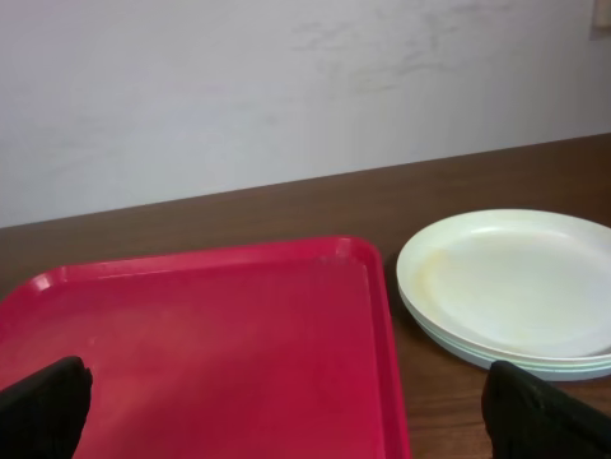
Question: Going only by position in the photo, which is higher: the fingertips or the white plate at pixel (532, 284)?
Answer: The white plate at pixel (532, 284).

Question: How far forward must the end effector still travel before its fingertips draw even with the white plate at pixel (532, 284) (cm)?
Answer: 21 cm.

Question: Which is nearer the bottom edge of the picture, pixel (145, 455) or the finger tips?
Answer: Pixel (145, 455).

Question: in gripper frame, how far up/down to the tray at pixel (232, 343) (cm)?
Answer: Down by 16 cm.

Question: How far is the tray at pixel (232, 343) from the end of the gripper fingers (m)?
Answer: 0.26 m.

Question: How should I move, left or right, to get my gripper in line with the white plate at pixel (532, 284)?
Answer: Right.

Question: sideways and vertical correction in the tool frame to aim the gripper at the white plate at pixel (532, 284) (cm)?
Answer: Right by 20 cm and down by 11 cm.

